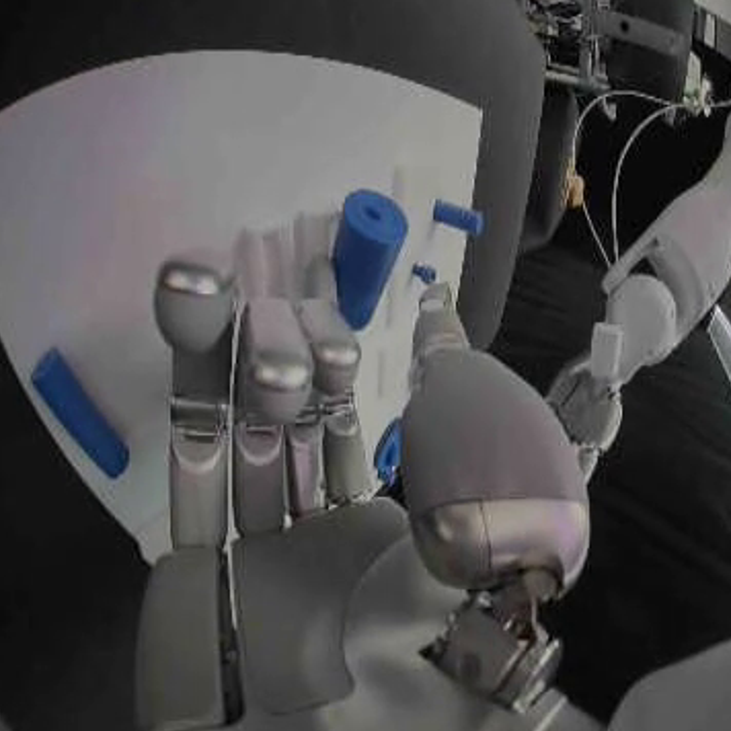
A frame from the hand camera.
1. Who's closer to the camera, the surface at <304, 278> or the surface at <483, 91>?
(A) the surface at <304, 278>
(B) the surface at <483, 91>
(A) the surface at <304, 278>
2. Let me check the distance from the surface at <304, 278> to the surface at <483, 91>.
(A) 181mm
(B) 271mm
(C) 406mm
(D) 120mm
(B) 271mm
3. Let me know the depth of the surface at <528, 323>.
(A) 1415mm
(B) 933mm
(A) 1415mm
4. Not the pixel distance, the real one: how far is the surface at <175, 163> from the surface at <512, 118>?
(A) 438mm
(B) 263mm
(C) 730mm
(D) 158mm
(A) 438mm
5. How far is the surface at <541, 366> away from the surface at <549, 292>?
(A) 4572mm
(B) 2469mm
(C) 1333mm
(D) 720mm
(D) 720mm
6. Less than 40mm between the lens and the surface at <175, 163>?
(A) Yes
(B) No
(B) No
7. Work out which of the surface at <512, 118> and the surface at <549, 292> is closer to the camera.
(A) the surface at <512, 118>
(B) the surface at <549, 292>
(A) the surface at <512, 118>
